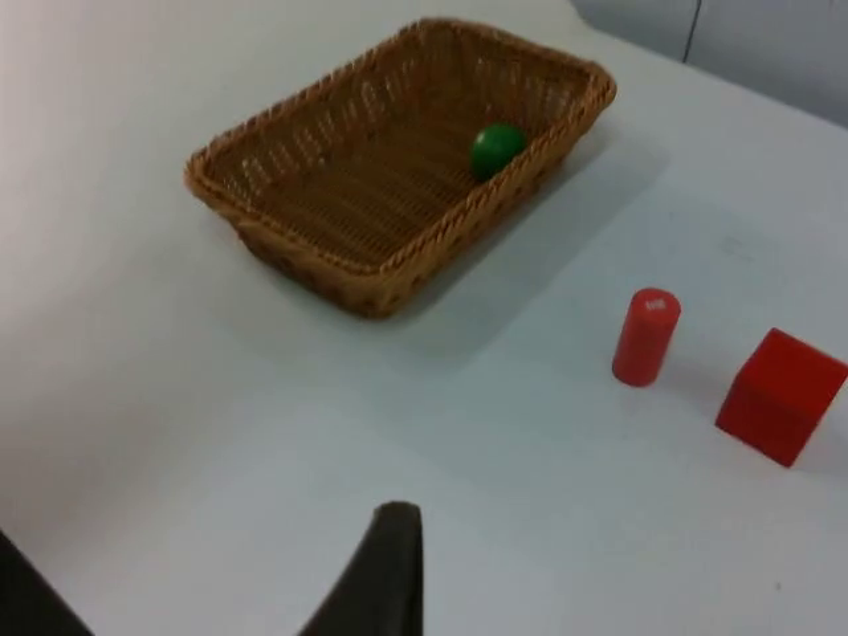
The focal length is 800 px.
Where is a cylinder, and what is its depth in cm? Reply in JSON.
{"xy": [655, 308], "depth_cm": 47.2}
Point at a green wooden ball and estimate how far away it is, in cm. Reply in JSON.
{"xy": [498, 142], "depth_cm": 59.4}
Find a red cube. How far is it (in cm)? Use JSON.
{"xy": [782, 394], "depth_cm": 44.3}
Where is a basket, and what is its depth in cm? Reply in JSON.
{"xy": [346, 184], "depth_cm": 62.9}
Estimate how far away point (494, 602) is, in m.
0.417
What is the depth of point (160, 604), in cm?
41.7
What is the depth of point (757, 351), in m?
0.462
